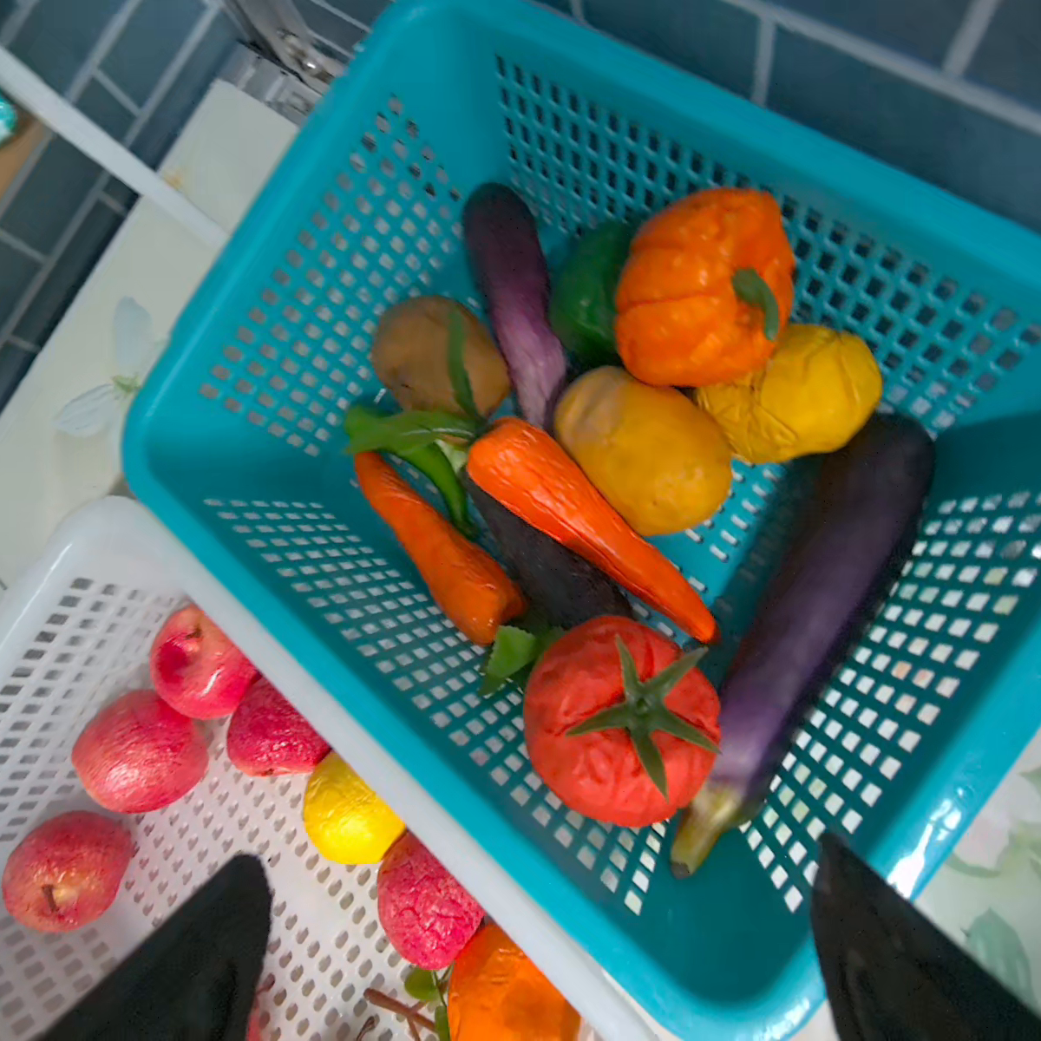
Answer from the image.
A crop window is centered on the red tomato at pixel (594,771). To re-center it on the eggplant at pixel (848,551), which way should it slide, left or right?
Right
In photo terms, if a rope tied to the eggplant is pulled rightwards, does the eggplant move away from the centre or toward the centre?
Away from the centre
